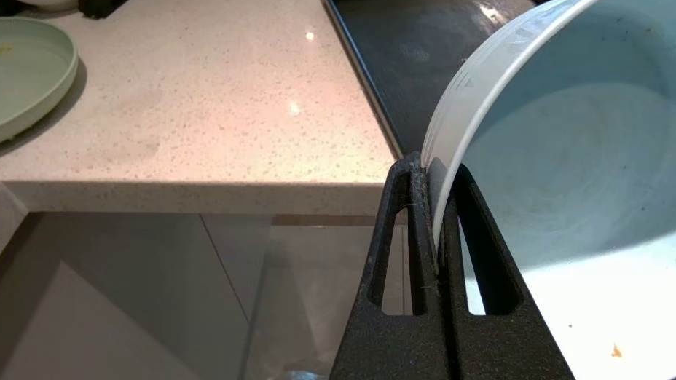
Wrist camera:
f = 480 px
From the camera's viewpoint, the farther of the spot at pixel x=376, y=9 and the spot at pixel x=369, y=204 is the spot at pixel x=376, y=9.
The z-distance from the camera to the spot at pixel x=317, y=266 is 128 cm.
The straight-line distance between the spot at pixel x=280, y=119 and the spot at pixel x=376, y=9 is 20 cm.
